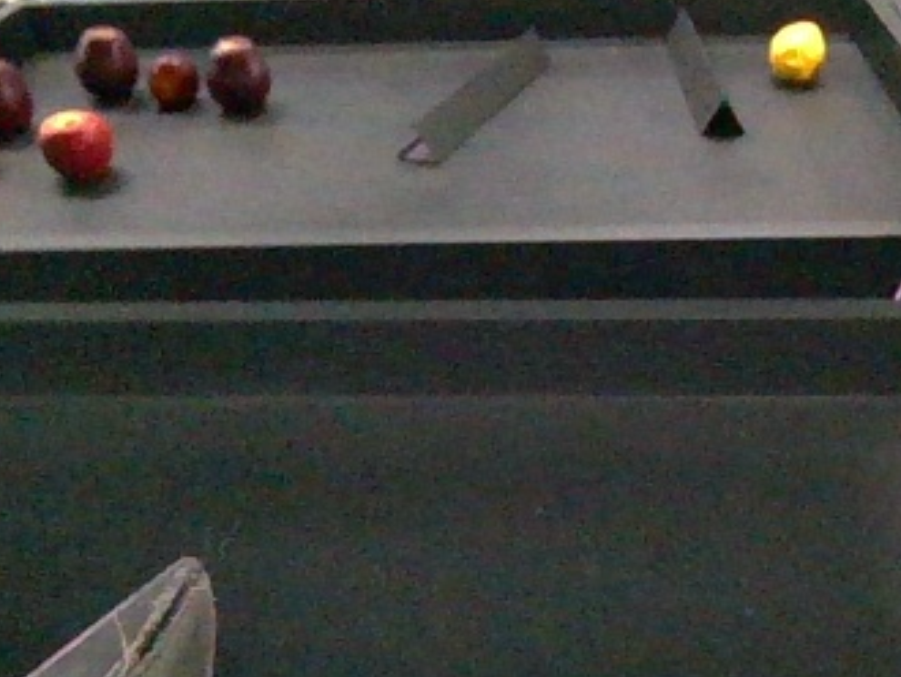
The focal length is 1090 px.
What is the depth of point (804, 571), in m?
0.656
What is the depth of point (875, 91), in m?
1.293
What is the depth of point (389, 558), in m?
0.666
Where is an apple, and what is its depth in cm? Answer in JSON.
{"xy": [72, 135], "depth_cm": 109.3}
